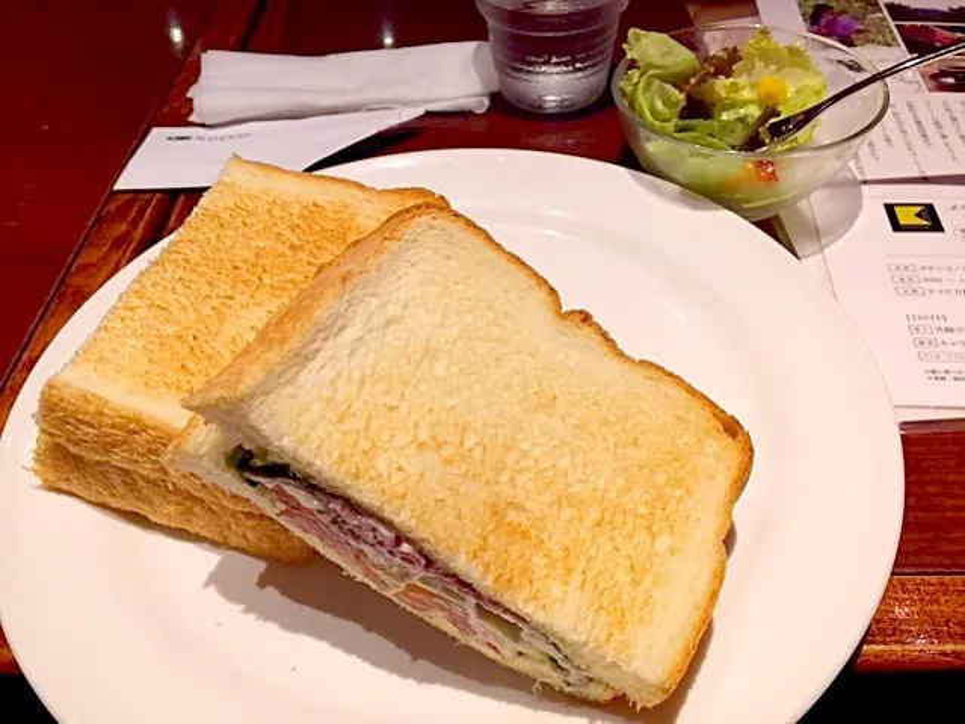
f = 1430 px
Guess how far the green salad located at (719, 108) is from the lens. Looks like 518 millimetres.
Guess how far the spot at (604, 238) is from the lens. Looks like 506 millimetres.
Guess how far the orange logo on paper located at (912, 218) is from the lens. Looks like 516 millimetres.
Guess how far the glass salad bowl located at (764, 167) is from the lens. Looks like 499 millimetres.
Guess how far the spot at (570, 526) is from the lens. Looks like 398 millimetres.
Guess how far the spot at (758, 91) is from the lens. Looks like 521 millimetres.
